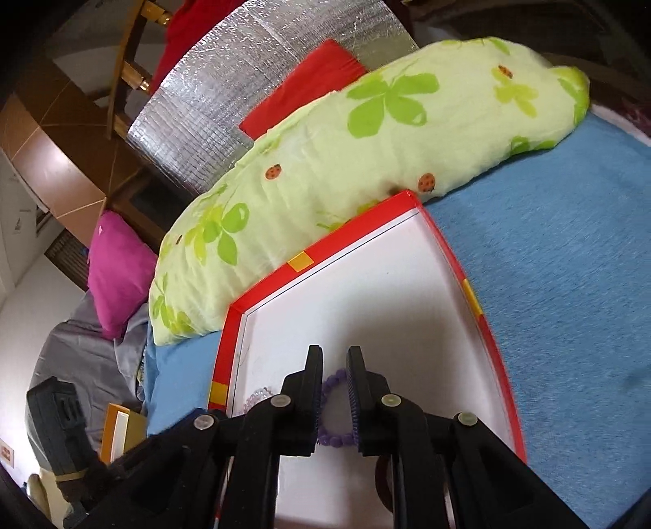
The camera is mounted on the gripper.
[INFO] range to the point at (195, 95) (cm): 55.6
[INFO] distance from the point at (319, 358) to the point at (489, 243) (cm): 15.5
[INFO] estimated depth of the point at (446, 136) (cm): 17.0
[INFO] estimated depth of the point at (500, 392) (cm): 10.5
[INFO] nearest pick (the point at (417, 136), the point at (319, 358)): point at (319, 358)
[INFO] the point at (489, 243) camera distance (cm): 16.5
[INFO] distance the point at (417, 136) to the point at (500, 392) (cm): 19.8
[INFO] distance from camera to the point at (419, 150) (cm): 18.0
